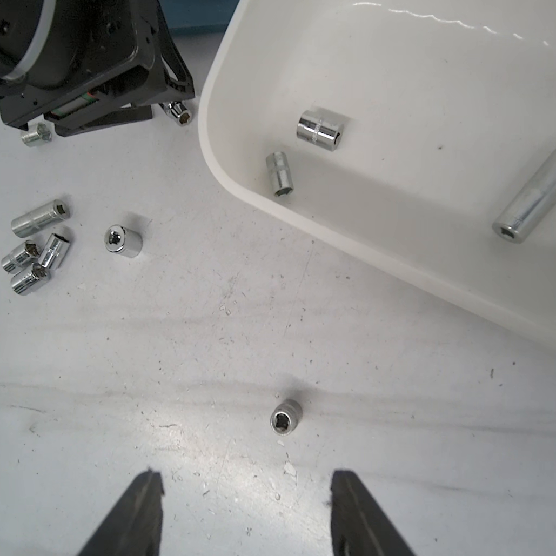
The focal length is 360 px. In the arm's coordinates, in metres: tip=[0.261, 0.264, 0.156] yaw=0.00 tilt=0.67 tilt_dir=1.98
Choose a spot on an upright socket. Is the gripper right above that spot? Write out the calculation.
Upright socket: pixel (286, 416)
Spot straight below the gripper: (317, 404)
Offset right in the image ~ -0.016 m
Offset up in the image ~ -0.004 m
Image right, in the arm's axes = (cos(yaw), sin(yaw)) = (cos(0.00), sin(0.00)) = (1.000, 0.000)
Image up, in the arm's axes = (-sin(yaw), cos(yaw)) = (0.000, 1.000)
Move = offset right * image right + offset up * image up = -0.016 * (1.000, 0.000) + (-0.004) * (0.000, 1.000) = (-0.016, -0.004) m
Goal = tip + move = (0.261, 0.264) + (-0.016, -0.004) = (0.245, 0.260) m
Distance to move = sqrt((-0.016)**2 + (-0.004)**2) = 0.016 m
Lined up (within 0.02 m)? 0.016 < 0.02, so yes
